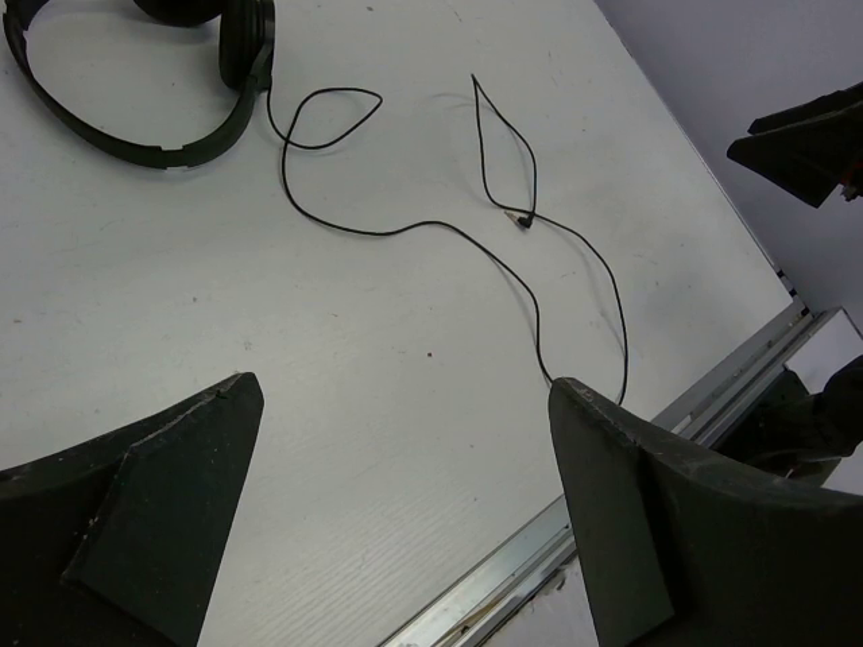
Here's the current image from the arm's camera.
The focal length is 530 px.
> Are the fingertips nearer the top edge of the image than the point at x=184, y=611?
Yes.
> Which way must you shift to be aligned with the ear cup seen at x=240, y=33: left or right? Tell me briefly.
Going by the photo, left.
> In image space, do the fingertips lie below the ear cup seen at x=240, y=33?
Yes.
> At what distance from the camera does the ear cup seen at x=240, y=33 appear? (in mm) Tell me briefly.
365 mm from the camera.
